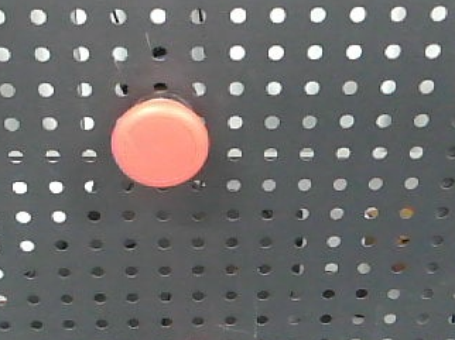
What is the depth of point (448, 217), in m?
0.321
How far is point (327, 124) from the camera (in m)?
0.295
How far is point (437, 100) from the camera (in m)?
0.294
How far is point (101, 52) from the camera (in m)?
0.281
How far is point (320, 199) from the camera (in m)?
0.312
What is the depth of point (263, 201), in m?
0.313
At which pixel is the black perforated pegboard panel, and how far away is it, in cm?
(407, 33), 27.9 cm
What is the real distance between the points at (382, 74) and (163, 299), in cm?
15.0
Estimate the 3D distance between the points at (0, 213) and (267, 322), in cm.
14.1
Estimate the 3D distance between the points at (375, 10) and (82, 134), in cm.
13.1
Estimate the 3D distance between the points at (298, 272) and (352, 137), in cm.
7.5
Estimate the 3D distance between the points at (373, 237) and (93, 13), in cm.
16.3
